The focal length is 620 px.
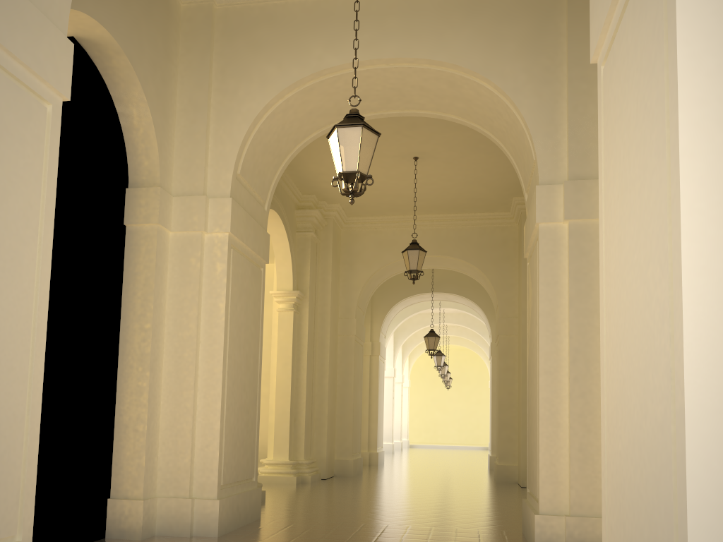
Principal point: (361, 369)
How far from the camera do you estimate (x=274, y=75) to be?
7.50 meters

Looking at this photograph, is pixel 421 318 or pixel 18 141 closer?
pixel 18 141

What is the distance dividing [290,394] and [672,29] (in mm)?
11817

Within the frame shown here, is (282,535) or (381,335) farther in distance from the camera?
(381,335)

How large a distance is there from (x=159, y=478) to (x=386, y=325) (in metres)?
14.5

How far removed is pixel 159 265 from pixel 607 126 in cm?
527

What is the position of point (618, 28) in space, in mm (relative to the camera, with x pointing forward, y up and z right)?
(3311, 1827, 1374)

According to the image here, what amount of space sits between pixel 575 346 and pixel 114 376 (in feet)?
16.7

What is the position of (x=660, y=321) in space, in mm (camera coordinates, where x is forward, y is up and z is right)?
(2488, 194, 1203)

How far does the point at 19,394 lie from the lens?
3973 millimetres

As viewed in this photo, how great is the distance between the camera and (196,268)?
24.1ft

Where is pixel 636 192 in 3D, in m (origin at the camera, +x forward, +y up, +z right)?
(2.86, 0.82, 1.27)

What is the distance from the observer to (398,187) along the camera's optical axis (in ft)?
45.2

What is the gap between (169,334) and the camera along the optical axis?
7.32 metres

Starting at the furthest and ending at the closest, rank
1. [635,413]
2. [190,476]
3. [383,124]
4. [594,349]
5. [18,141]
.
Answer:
[383,124]
[190,476]
[594,349]
[18,141]
[635,413]

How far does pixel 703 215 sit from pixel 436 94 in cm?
642

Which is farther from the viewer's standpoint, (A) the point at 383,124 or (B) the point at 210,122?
(A) the point at 383,124

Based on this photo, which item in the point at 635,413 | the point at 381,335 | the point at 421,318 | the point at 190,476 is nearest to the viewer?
the point at 635,413

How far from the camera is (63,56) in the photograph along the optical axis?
432 cm

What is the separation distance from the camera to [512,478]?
48.4ft

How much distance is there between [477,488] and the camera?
13.3 meters

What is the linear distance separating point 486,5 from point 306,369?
8.54 metres

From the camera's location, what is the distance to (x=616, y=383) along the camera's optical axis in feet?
10.5
